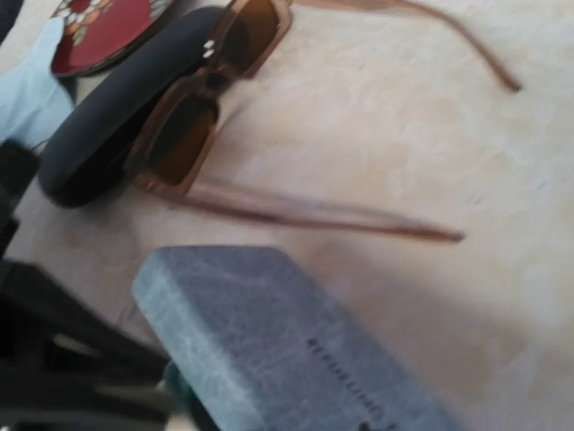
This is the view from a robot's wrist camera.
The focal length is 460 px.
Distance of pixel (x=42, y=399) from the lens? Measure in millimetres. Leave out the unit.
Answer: 144
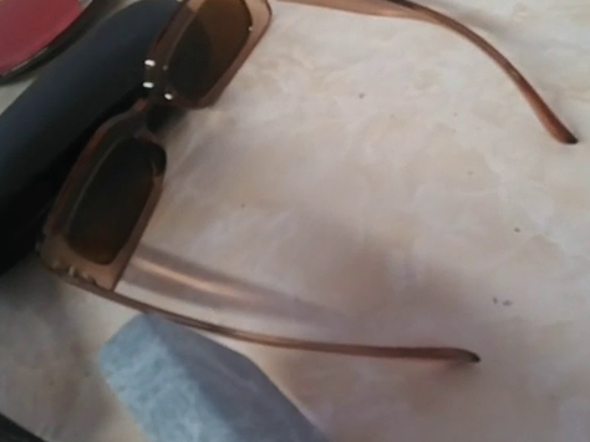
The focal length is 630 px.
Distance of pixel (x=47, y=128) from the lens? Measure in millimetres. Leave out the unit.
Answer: 252
